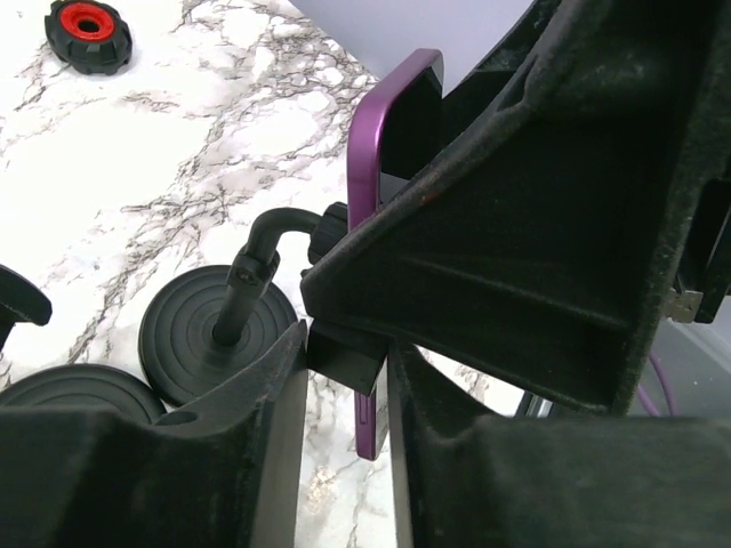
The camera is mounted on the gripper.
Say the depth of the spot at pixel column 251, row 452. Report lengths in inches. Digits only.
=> 2.8
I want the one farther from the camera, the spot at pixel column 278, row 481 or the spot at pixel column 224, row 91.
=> spot at pixel column 224, row 91
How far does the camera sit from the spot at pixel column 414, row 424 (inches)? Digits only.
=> 2.8
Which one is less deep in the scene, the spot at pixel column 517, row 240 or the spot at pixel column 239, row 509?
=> spot at pixel column 239, row 509
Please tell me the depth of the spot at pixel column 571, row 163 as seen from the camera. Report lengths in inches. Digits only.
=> 2.9
